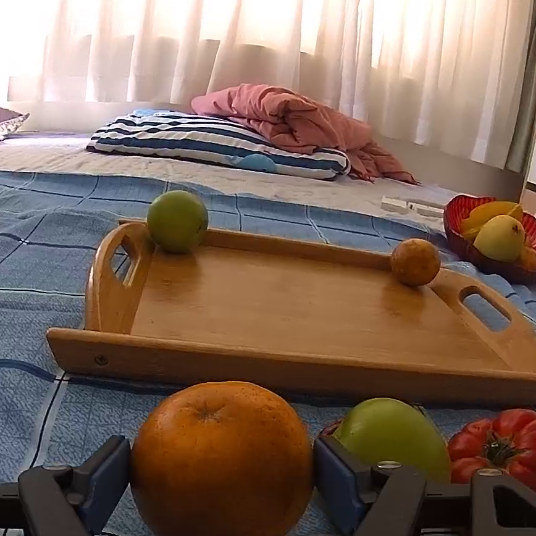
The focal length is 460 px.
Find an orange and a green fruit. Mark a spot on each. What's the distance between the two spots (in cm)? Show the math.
Orange: at (221, 459), depth ≈ 12.3 cm
Green fruit: at (382, 428), depth ≈ 16.5 cm
Offset across the image ≈ 6.1 cm
Depth offset = 16.5 − 12.3 = 4.2 cm
Straight-line distance = √(offset across the image² + depth offset²) = √(6.1² + 4.2²) = 7.4 cm
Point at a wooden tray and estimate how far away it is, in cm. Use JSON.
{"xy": [283, 314], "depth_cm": 34.8}
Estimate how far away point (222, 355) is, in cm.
24.8
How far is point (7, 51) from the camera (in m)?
1.369
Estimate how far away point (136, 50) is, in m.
1.432
